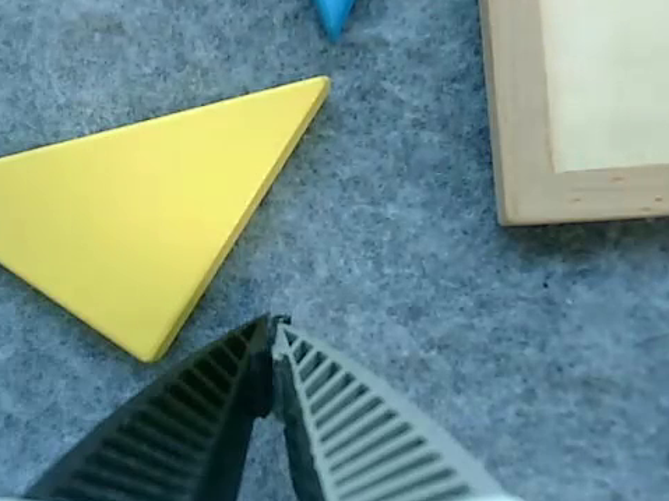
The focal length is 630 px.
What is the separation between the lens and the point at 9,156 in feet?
0.411

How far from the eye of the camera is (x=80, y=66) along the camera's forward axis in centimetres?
13.3

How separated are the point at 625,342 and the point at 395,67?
0.230ft

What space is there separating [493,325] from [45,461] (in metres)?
0.096

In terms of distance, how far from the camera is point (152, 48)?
132 millimetres

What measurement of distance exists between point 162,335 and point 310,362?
0.032 meters

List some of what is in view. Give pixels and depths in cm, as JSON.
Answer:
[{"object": "tray", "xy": [511, 74], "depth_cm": 12.1}, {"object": "yellow triangle", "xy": [126, 212], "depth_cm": 12.2}]

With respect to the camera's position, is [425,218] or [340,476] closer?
[340,476]

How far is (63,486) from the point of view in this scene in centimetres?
7.9

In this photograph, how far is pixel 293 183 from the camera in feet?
0.425

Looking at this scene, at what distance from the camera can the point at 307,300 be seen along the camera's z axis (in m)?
0.128

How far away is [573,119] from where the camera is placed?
120 mm

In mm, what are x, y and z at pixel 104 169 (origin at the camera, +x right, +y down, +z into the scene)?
(-46, -16, 123)

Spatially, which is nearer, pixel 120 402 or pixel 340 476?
pixel 340 476

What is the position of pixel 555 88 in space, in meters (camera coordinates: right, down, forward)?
(0.041, -0.030, 0.121)

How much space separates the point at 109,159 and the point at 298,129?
3.8 cm

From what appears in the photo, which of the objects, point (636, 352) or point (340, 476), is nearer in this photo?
point (340, 476)

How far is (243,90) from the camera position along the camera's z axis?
0.131 m
